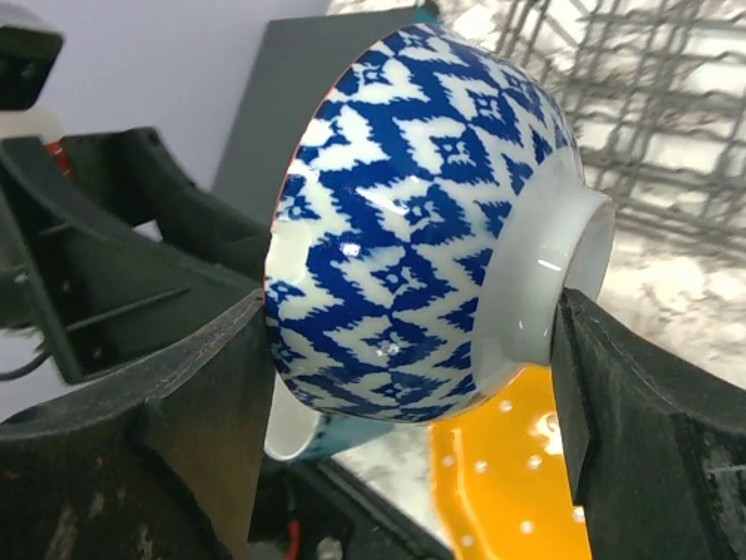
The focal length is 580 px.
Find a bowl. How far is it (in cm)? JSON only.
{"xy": [437, 216], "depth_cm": 11.9}
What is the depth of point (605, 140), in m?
0.460
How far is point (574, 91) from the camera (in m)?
0.491
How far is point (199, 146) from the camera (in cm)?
74.8
